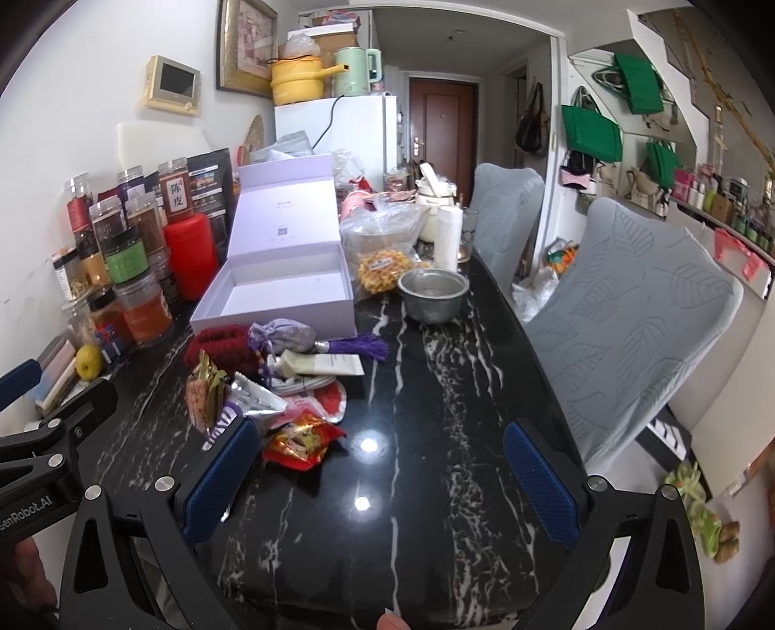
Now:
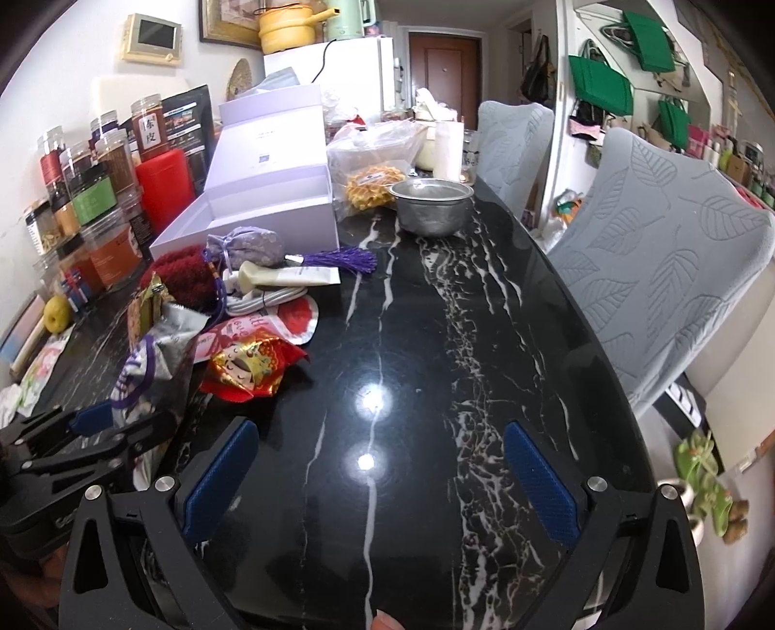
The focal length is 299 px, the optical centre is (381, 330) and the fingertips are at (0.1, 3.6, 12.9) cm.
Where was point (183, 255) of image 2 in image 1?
[225, 335]
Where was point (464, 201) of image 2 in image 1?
[460, 297]
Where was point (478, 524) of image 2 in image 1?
[464, 545]
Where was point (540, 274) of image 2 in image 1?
[520, 357]
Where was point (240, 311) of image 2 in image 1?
[284, 392]
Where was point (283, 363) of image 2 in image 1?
[328, 439]
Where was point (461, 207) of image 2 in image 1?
[458, 300]
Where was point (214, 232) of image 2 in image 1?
[254, 318]
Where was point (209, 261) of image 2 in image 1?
[254, 347]
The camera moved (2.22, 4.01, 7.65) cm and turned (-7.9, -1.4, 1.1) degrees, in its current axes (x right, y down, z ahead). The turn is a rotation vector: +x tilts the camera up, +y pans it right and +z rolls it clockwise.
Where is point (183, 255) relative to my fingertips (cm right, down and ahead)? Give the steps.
Match in image 1: (225, 335)
Lens distortion: too large to triangulate
Depth ≈ 24.9 cm
Right of the camera ≈ -20.1 cm
Down from the camera ≈ -7.6 cm
Offset = (right, down, depth) - fingertips = (-20.1, -7.6, 24.9) - (0.1, 3.6, 12.9) = (-20.2, -11.2, 12.0) cm
Would the fingertips close on that exact spot? no
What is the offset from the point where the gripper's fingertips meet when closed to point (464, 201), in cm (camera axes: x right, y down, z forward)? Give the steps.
Match in image 1: (460, 297)
Lens distortion: too large to triangulate
Depth ≈ 29.0 cm
Right of the camera ≈ 8.9 cm
Down from the camera ≈ -13.8 cm
Offset = (right, down, depth) - fingertips = (8.9, -13.8, 29.0) - (0.1, 3.6, 12.9) = (8.8, -17.4, 16.1) cm
Would the fingertips close on that exact spot? no
